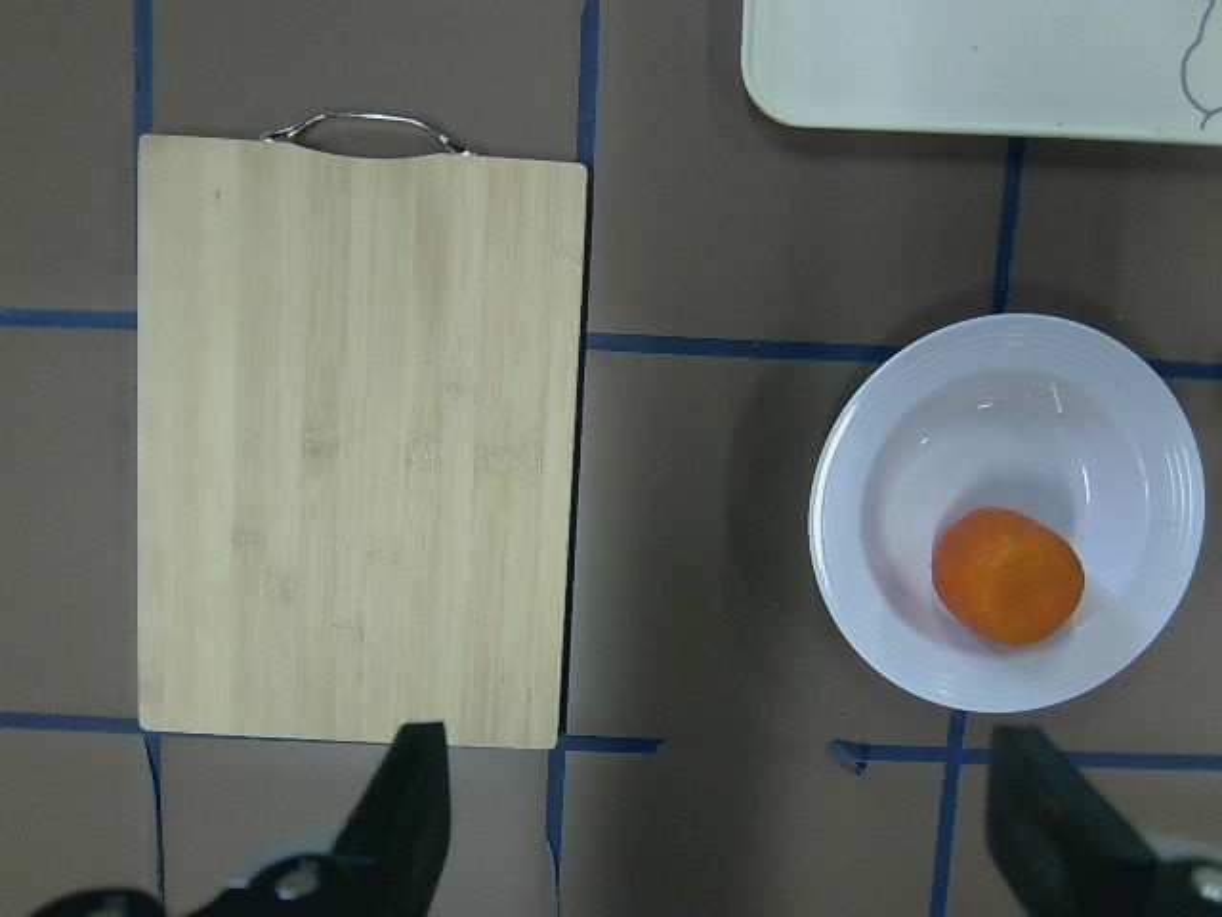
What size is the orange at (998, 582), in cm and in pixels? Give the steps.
Real size ~ 6.6 cm
Edge pixels: (960, 621), (1051, 530)
Size in the image = sqrt((1051 - 960)**2 + (621 - 530)**2) = 129 px
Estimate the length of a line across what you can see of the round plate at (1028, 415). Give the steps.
Real size ~ 22.3 cm
Edge pixels: (1007, 314), (1007, 711)
Size in the image = 711 - 314 = 397 px
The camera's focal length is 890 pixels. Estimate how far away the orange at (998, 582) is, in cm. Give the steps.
Distance from the camera = focal length * real size / size in the image = 890 * 6.6 / 129 = 45.5 cm
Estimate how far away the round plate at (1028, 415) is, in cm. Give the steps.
Distance from the camera = focal length * real size / size in the image = 890 * 22.3 / 397 = 50.0 cm
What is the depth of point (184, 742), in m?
0.525
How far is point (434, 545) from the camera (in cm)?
50.5
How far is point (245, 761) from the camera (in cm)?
52.7
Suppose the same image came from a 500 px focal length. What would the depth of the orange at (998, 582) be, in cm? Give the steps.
Distance from the camera = focal length * real size / size in the image = 500 * 6.6 / 129 = 25.6 cm
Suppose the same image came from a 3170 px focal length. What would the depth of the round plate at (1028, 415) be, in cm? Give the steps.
Distance from the camera = focal length * real size / size in the image = 3170 * 22.3 / 397 = 178.1 cm
